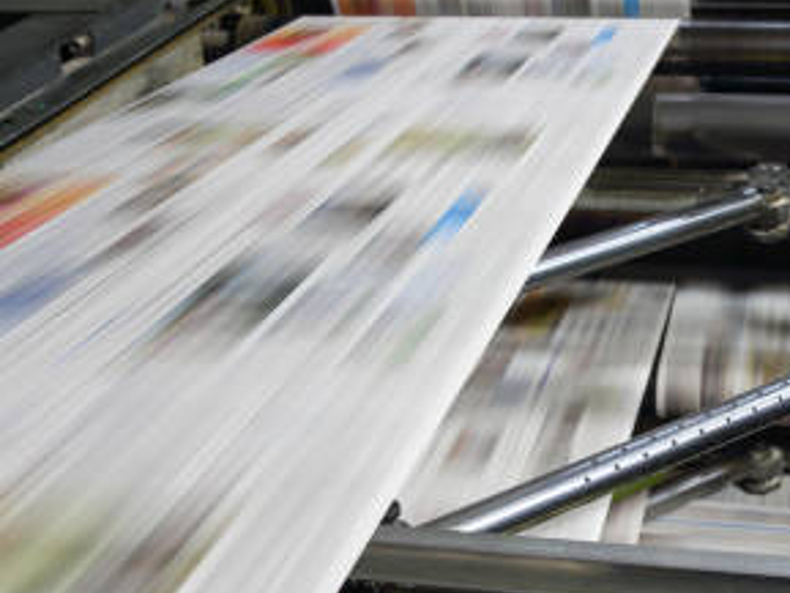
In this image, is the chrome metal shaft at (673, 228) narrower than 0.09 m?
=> Yes
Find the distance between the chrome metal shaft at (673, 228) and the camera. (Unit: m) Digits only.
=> 3.10
